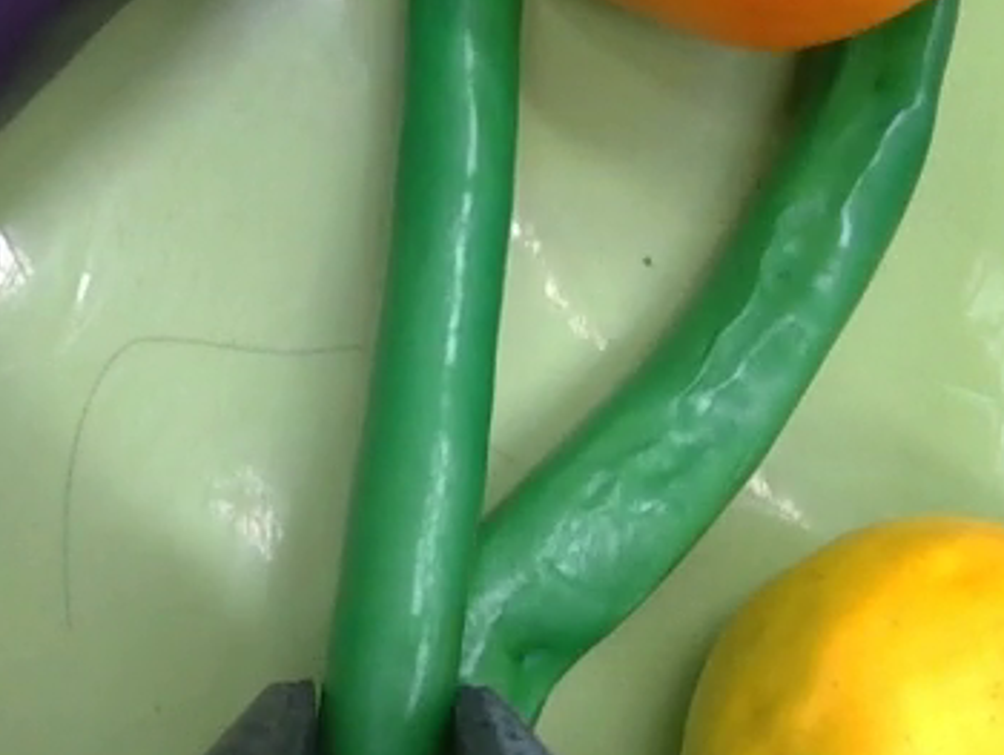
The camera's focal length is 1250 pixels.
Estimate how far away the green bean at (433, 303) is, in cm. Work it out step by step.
True size ≈ 1.3 cm
Edges: (384, 300), (501, 309)
Size in pixels = √((501 - 384)² + (309 - 300)²) = 117 px
Depth = focal length · true size / size in pixels = 1250 · 1.3 / 117 = 13.9 cm
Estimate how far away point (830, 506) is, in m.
0.187
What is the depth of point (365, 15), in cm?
17.3
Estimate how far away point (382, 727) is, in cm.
12.9
